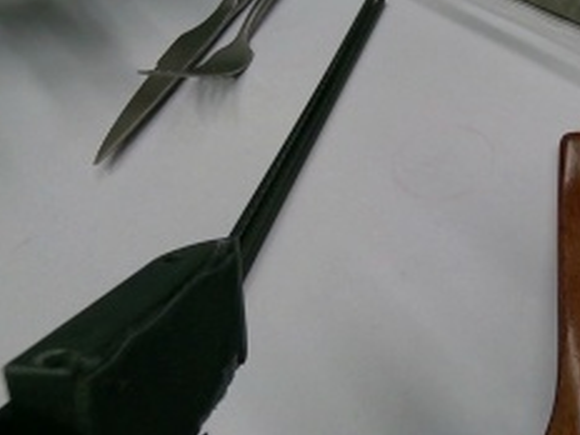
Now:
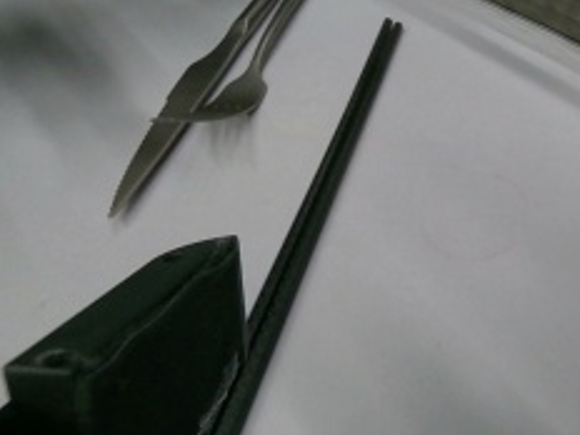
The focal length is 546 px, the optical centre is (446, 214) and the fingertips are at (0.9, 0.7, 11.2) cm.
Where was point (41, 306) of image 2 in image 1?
[23, 243]
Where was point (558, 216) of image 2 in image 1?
[523, 161]
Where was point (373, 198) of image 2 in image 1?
[348, 148]
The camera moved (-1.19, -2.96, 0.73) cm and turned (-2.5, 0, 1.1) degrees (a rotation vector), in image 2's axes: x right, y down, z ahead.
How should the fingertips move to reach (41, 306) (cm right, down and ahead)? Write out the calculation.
Match in image 1: (23, 243)
Lens distortion: small
With the camera's turn undone = (23, 243) rotated by (2.5, 0, -1.1) degrees = (24, 227)
Shift in y = 227 - 306 = -79 px
Pixels from centre = 227 - 214 = 13 px
Depth = (focal length × move down - pixels from centre × move ahead) / shift = (546 × (-2.96) - 13 × 0.73) / (-79) = (-1616.16 - 9.49) / (-79) = -1625.65 / (-79) = 20.6 cm
Right of the camera ≈ -15.5 cm
Down from the camera ≈ 3.5 cm
Offset = (right, down, depth) - fingertips = (-15.5, 3.5, 20.6) - (0.9, 0.7, 11.2) = (-16.4, 2.8, 9.4) cm
Between the fingers? no
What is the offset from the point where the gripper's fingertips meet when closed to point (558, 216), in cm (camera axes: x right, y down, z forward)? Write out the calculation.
Match in image 1: (523, 161)
Lens distortion: small
With the camera's turn undone = (523, 161) rotated by (2.5, 0, -1.1) degrees = (522, 135)
Shift in y = 135 - 216 = -81 px
Pixels from centre = 135 - 214 = -79 px
Depth = (focal length × move down - pixels from centre × move ahead) / shift = (546 × (-2.96) - (-79) × 0.73) / (-81) = (-1616.16 - (-57.67)) / (-81) = -1558.49 / (-81) = 19.2 cm
Right of the camera = (x - centre x) × depth / focal length = (558 - 446) × 19.2 / 546 = 3.9 cm
Down from the camera = (y - centre y) × depth / focal length = (216 - 214) × 19.2 / 546 = 0.1 cm
Offset = (right, down, depth) - fingertips = (3.9, 0.1, 19.2) - (0.9, 0.7, 11.2) = (3.0, -0.6, 8.0) cm
Between the fingers? no
